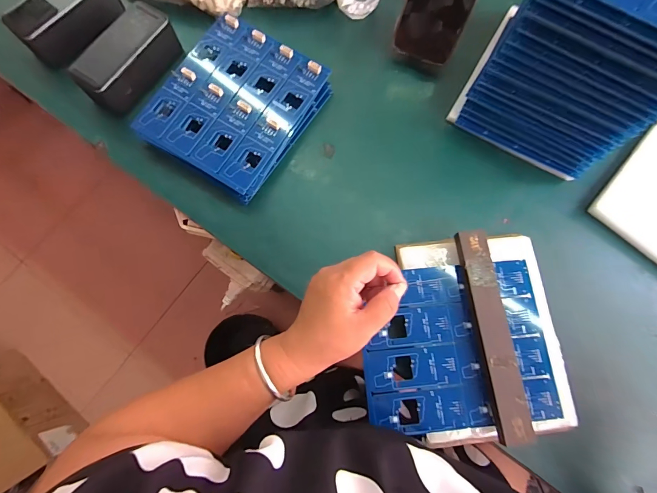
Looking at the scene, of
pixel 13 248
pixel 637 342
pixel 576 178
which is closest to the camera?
pixel 637 342

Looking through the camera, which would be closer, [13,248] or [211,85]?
[211,85]

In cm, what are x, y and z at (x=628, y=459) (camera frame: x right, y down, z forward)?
(30.3, 21.5, 35.0)

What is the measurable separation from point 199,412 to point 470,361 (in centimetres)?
26.2

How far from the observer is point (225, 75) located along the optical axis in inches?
16.87

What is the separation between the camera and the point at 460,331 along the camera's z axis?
36.5cm

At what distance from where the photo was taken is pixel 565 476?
0.351 metres

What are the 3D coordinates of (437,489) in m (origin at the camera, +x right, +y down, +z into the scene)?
(0.076, 0.170, 0.243)

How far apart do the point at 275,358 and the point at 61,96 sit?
0.442 meters

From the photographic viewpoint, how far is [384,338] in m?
0.360

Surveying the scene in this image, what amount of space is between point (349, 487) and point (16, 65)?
63.4 cm

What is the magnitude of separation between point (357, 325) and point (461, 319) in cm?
14.4

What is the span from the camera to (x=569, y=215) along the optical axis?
16.46 inches

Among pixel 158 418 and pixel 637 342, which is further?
pixel 637 342

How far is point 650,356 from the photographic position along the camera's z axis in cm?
37.1

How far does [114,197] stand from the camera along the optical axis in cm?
135.7

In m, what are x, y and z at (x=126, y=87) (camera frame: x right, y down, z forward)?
(-0.251, -0.198, 0.432)

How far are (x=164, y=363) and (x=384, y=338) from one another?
3.160ft

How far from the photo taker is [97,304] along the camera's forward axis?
131.2cm

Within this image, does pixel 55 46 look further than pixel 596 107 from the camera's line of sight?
Yes

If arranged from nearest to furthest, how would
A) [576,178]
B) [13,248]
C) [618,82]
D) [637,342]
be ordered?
[618,82] < [637,342] < [576,178] < [13,248]

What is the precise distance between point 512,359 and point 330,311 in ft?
0.643

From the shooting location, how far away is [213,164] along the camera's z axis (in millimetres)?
405
